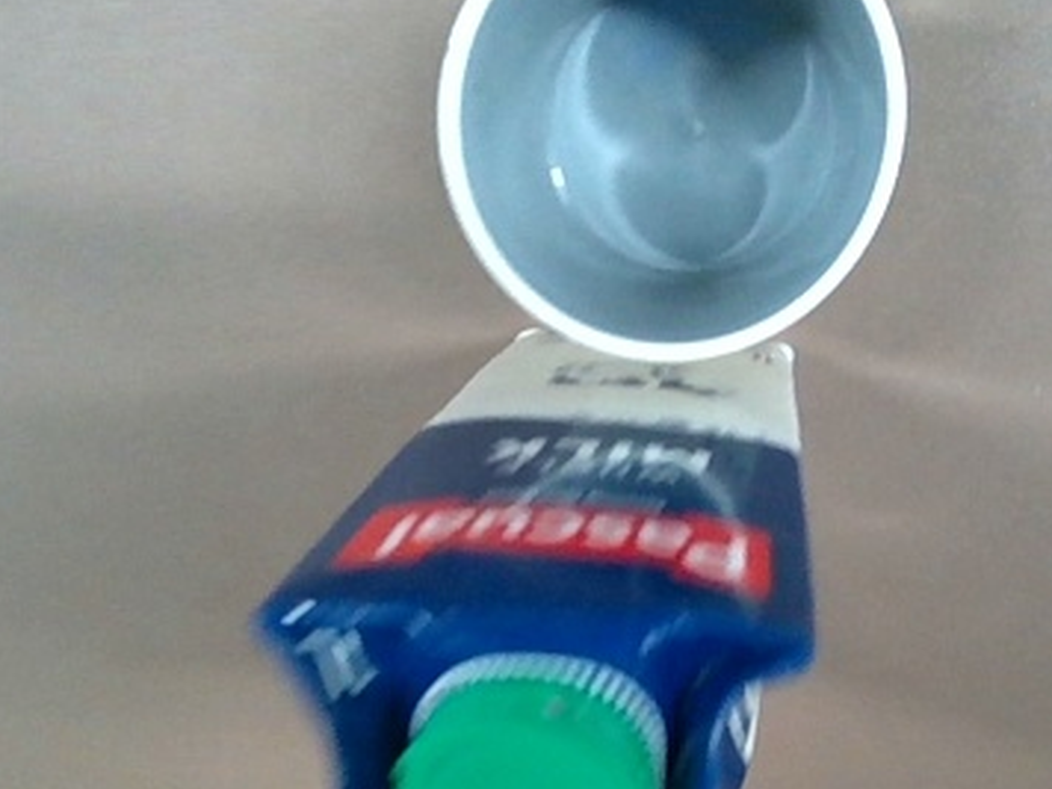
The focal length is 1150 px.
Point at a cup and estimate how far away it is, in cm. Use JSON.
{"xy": [669, 87], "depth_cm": 27.6}
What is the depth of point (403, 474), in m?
0.176
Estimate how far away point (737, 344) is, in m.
0.208
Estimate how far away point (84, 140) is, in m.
0.294
